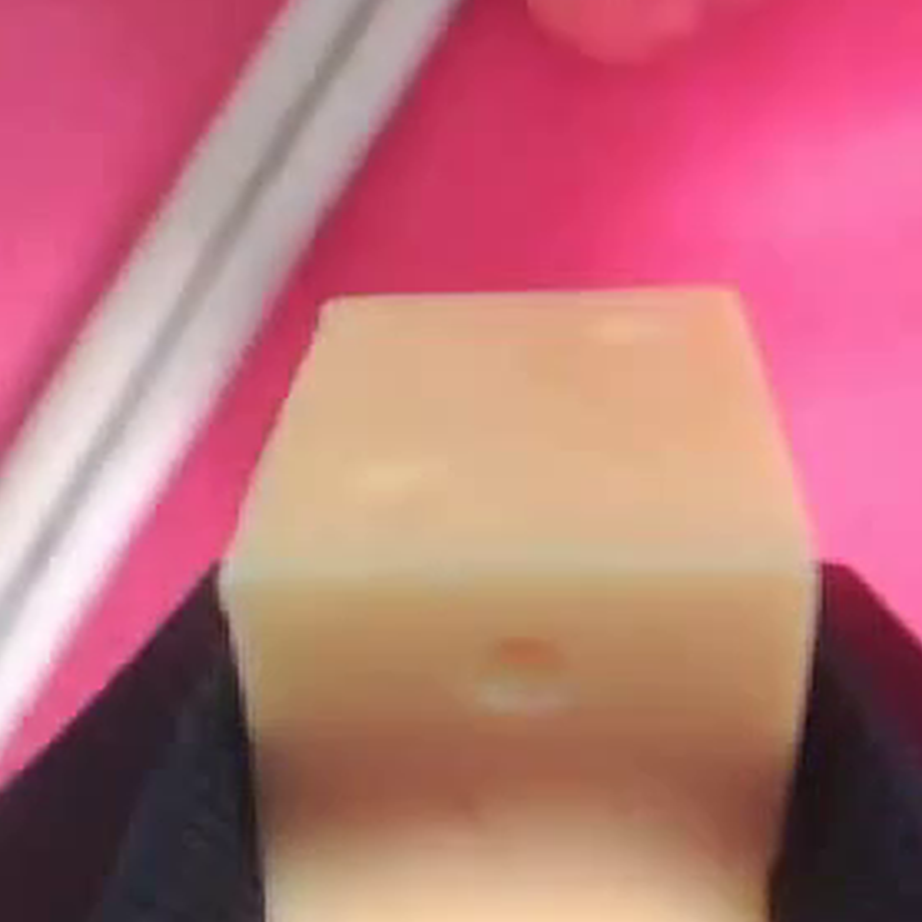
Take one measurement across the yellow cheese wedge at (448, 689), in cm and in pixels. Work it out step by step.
True span ≈ 3.2 cm
Opposite edges: (243, 689), (804, 689)
Span in pixels = 804 − 243 = 561 px
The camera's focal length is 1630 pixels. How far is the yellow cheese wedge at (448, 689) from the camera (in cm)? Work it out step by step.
Distance = focal length × true span ÷ span in pixels = 1630 × 3.2 ÷ 561 = 9.3 cm
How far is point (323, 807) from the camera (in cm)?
9.7
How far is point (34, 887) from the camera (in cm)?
7.5
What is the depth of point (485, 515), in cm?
9.4
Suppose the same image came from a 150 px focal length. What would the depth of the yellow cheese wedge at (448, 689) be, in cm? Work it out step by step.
Distance = focal length × true span ÷ span in pixels = 150 × 3.2 ÷ 561 = 0.9 cm
